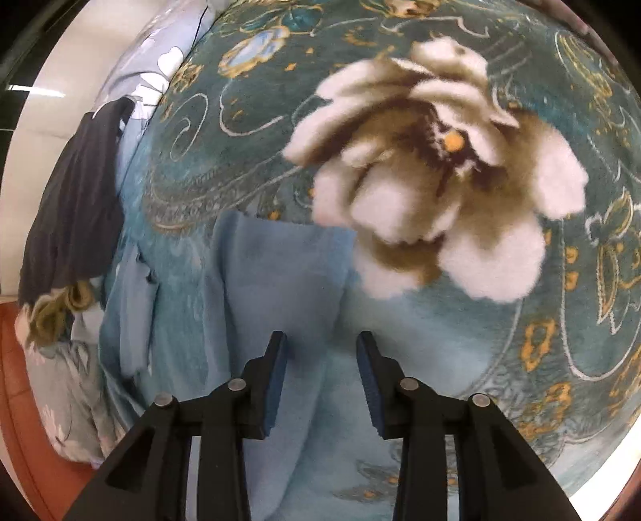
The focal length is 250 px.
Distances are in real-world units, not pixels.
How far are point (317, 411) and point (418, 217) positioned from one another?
0.120 meters

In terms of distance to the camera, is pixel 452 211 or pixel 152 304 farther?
pixel 152 304

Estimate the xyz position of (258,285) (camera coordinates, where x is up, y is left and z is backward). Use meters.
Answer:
(-0.006, 0.037, -0.145)

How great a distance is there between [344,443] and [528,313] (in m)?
0.125

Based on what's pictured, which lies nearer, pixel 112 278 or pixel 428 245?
pixel 428 245

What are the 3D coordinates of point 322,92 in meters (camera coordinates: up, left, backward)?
(0.112, -0.001, -0.121)

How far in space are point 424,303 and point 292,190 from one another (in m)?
0.092

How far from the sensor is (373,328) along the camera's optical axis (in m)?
0.115

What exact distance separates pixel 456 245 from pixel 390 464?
12.9 cm

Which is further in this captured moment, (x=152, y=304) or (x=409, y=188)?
(x=152, y=304)

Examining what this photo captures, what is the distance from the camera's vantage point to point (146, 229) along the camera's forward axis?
0.750 feet

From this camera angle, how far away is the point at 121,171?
250 millimetres

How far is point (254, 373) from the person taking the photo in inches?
3.49

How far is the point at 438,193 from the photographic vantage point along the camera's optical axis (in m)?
0.097

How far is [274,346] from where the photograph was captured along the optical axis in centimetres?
10.8

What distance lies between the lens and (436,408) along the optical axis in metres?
0.064

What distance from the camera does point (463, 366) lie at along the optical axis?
0.316 feet
